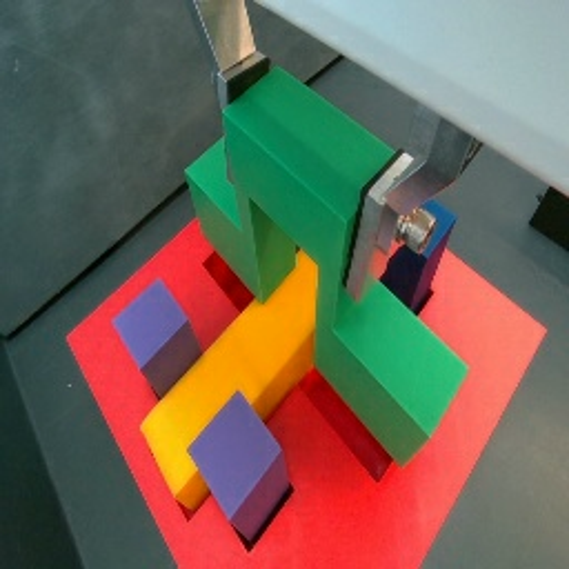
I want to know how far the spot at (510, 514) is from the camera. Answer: 224mm or so.
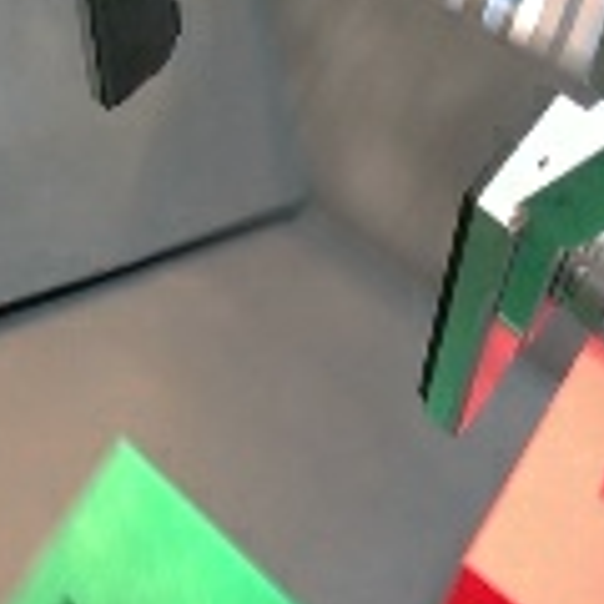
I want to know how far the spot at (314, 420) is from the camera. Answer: 404mm or so.
